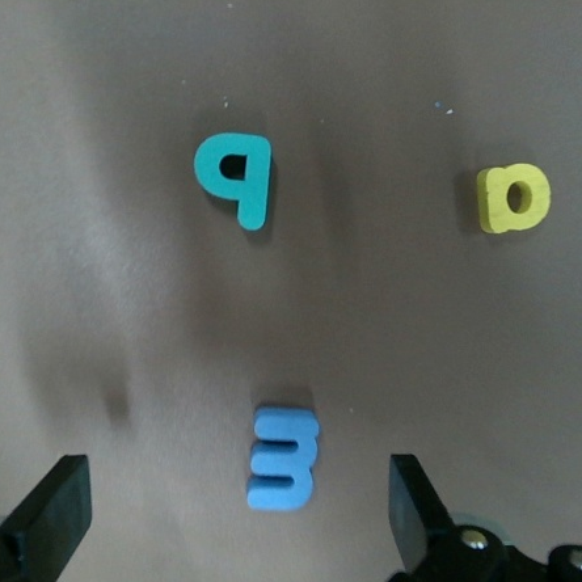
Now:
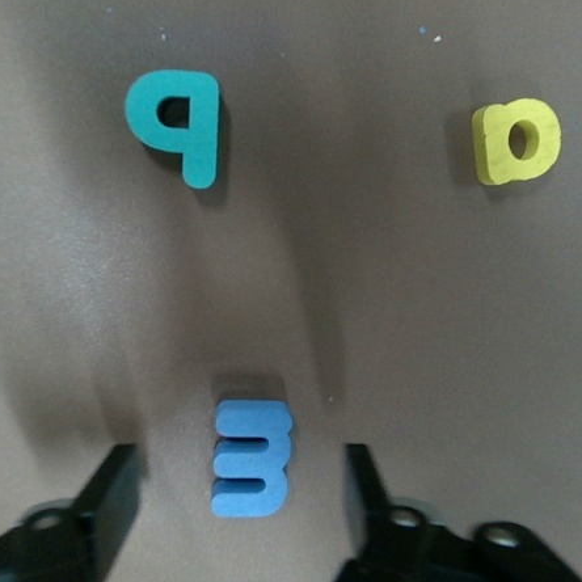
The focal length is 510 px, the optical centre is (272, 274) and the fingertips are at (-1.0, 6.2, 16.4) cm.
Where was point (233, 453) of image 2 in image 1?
[268, 454]
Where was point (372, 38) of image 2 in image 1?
[396, 110]
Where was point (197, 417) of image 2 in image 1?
[237, 420]
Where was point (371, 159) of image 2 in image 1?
[392, 208]
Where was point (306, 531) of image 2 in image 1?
[325, 524]
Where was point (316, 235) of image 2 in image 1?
[344, 270]
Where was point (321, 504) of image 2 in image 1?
[339, 500]
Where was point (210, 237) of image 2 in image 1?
[255, 270]
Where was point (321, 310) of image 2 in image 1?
[346, 333]
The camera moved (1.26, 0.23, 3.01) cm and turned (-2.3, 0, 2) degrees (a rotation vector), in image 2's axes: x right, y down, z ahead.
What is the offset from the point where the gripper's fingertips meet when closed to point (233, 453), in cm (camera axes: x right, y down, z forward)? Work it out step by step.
In image 1: (268, 454)
Lens distortion: small
With the camera's turn undone = (268, 454) rotated by (2.3, 0, -2) degrees = (274, 431)
Parallax in x = 274 - 233 = 41 px
Pixels from centre = 274 - 272 = 2 px
Depth = (focal length * move right - pixels from centre * move ahead) / parallax = (510 * 1.26 - 2 * 3.01) / 41 = (642.6 - 6.02) / 41 = 636.58 / 41 = 15.5 cm
Right of the camera = (x - centre x) * depth / focal length = (233 - 272) * 15.5 / 510 = -1.2 cm
Down from the camera = (y - centre y) * depth / focal length = (453 - 274) * 15.5 / 510 = 5.4 cm
Offset = (right, down, depth) - fingertips = (-1.2, 5.4, 15.5) - (-1.0, 6.2, 16.4) = (-0.2, -0.8, -0.9) cm
Between the fingers? yes
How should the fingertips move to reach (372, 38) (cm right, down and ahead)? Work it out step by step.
In image 1: (396, 110)
Lens distortion: small
With the camera's turn undone = (396, 110) rotated by (2.3, 0, -2) degrees = (392, 83)
Parallax in y = 83 - 38 = 45 px
Pixels from centre = 83 - 274 = -191 px
Depth = (focal length * move down - pixels from centre * move ahead) / parallax = (510 * 0.23 - (-191) * 3.01) / 45 = (117.3 - (-574.91)) / 45 = 692.21 / 45 = 15.4 cm
Right of the camera = (x - centre x) * depth / focal length = (372 - 272) * 15.4 / 510 = 3.0 cm
Down from the camera = (y - centre y) * depth / focal length = (38 - 274) * 15.4 / 510 = -7.1 cm
Offset = (right, down, depth) - fingertips = (3.0, -7.1, 15.4) - (-1.0, 6.2, 16.4) = (4.0, -13.3, -1.0) cm
Between the fingers? no
